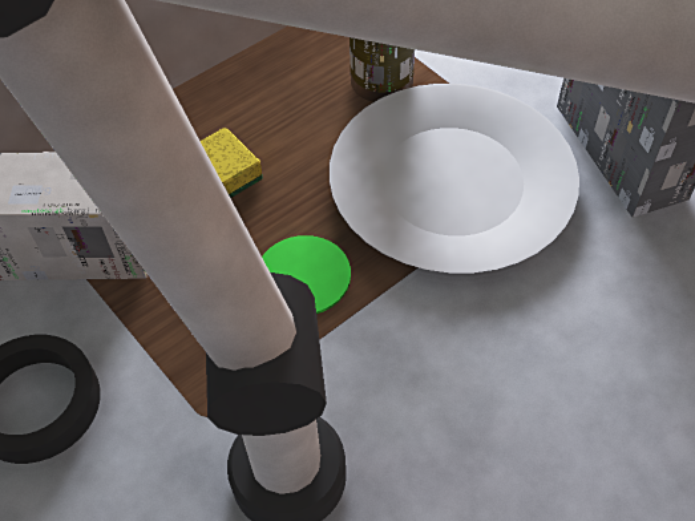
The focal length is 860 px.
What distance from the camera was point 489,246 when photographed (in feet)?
2.561

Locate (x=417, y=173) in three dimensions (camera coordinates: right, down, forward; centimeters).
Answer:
(6.9, -8.5, 84.2)

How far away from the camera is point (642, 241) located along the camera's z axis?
0.794 m

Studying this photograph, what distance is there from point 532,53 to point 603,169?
0.551m

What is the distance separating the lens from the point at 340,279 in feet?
2.532

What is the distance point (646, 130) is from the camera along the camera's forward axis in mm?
744

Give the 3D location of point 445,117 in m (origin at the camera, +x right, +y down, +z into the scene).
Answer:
(0.100, -0.145, 0.880)

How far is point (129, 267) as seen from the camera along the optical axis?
2.520ft

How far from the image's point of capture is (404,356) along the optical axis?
730mm

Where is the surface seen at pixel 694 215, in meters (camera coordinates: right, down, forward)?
(0.329, -0.042, 0.810)

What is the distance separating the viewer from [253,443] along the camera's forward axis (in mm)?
562

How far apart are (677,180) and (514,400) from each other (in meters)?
0.263

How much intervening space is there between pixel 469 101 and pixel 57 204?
416 millimetres

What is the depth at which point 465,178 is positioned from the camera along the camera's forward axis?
2.746ft

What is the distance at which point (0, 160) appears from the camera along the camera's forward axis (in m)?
0.742
